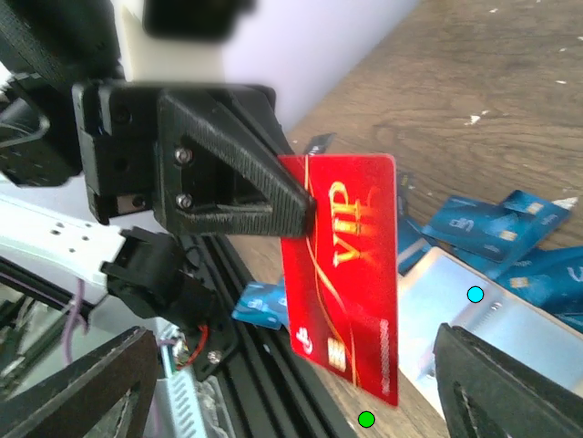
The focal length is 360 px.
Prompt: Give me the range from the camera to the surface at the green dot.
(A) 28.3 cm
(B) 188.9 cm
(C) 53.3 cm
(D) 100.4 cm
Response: A

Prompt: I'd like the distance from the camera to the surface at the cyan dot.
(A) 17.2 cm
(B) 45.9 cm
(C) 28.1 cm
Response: C

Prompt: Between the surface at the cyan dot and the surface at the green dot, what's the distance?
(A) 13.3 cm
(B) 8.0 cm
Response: A

